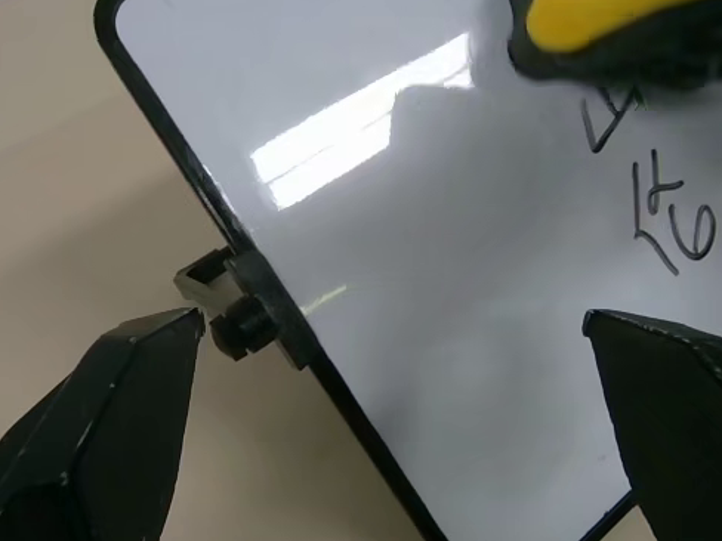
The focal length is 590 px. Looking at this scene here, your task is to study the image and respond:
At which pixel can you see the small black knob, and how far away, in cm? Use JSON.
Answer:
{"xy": [240, 321], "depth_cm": 11.6}

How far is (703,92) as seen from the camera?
0.539ft

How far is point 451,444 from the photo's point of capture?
13.4cm

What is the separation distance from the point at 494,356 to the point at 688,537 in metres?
0.067

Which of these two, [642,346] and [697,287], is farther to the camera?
[697,287]

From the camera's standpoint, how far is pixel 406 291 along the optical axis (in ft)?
0.439

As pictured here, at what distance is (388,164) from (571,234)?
5.2cm

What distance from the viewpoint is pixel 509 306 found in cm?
14.2

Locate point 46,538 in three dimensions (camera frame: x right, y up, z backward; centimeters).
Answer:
(-3.2, -2.8, -5.8)

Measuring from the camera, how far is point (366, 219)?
5.21 inches

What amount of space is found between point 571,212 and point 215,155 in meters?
0.089

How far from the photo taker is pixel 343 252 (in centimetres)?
13.0

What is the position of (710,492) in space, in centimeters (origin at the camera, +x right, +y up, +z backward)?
(4.3, -2.8, -7.2)

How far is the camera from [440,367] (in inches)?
5.31

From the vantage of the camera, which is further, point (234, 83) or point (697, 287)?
point (697, 287)

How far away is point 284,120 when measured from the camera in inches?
5.05

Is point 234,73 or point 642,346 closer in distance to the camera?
point 642,346

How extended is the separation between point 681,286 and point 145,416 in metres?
0.143
